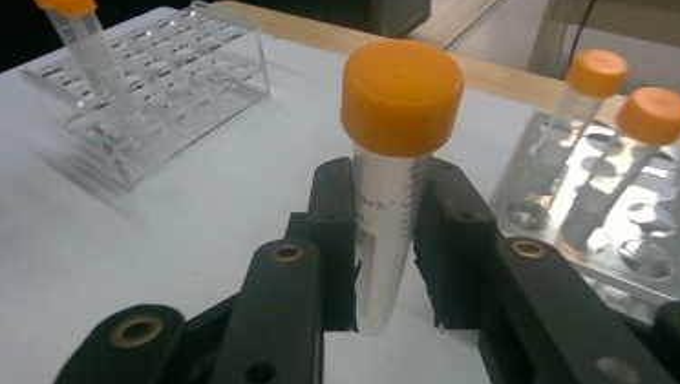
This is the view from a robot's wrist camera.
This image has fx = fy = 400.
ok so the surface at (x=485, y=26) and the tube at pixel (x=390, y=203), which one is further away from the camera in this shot the surface at (x=485, y=26)
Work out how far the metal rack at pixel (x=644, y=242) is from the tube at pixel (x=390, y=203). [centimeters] 14.1 cm
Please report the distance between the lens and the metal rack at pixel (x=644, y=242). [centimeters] 15.7 cm
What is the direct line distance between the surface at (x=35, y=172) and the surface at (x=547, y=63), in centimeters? 155.3 cm
